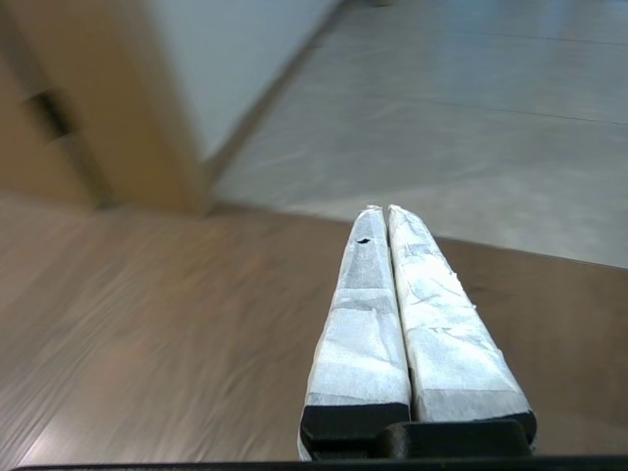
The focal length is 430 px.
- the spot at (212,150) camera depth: 118.7 cm
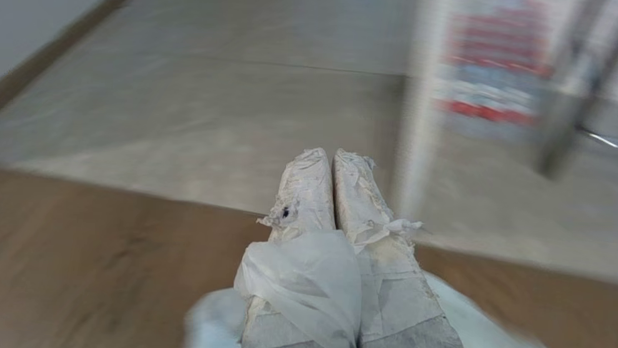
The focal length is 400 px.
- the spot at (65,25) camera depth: 151.2 cm
